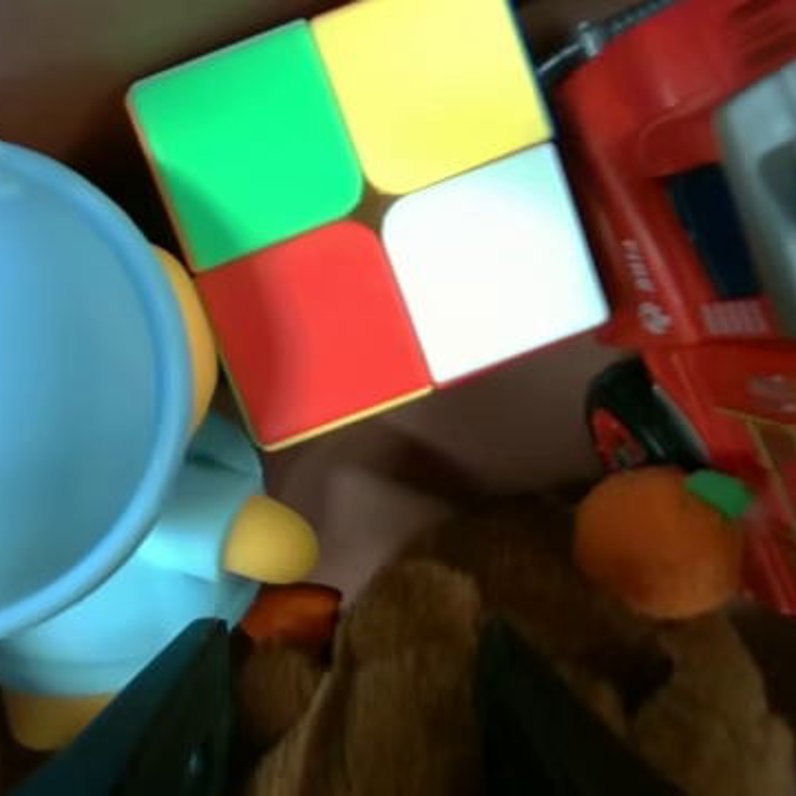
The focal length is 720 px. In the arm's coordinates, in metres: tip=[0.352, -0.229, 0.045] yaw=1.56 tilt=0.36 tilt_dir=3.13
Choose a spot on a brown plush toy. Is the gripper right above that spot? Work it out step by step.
Brown plush toy: at (359, 721)
Where the gripper would land: (351, 653)
Offset right in the image ≈ 0.001 m
Offset up in the image ≈ -0.002 m
Image right, in the arm's axes = (cos(yaw), sin(yaw)) = (cos(1.56), sin(1.56)) = (0.011, 1.000)
Image up, in the arm's axes = (-sin(yaw), cos(yaw)) = (-1.000, 0.011)
Move = offset right * image right + offset up * image up = 0.001 * (0.011, 1.000) + (-0.002) * (-1.000, 0.011) = (0.002, 0.001) m
Goal = tip + move = (0.352, -0.229) + (0.002, 0.001) = (0.354, -0.228) m
Length of the move = sqrt(0.002^2 + 0.001^2) = 0.002 m
Lined up (within 0.02 m)? 0.002 < 0.02, so yes
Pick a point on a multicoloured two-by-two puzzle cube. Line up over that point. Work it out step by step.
Multicoloured two-by-two puzzle cube: at (352, 155)
Where the gripper would land: (351, 653)
Offset right in the image ≈ -0.001 m
Offset up in the image ≈ 0.064 m
Image right, in the arm's axes = (cos(yaw), sin(yaw)) = (cos(1.56), sin(1.56)) = (0.011, 1.000)
Image up, in the arm's axes = (-sin(yaw), cos(yaw)) = (-1.000, 0.011)
Move = offset right * image right + offset up * image up = -0.001 * (0.011, 1.000) + 0.064 * (-1.000, 0.011) = (-0.064, 0.000) m
Goal = tip + move = (0.352, -0.229) + (-0.064, 0.000) = (0.288, -0.229) m
Length of the move = sqrt((-0.064)^2 + 0.000^2) = 0.064 m
Lined up before the move (within 0.02 m)? 0.064 >= 0.02, so no
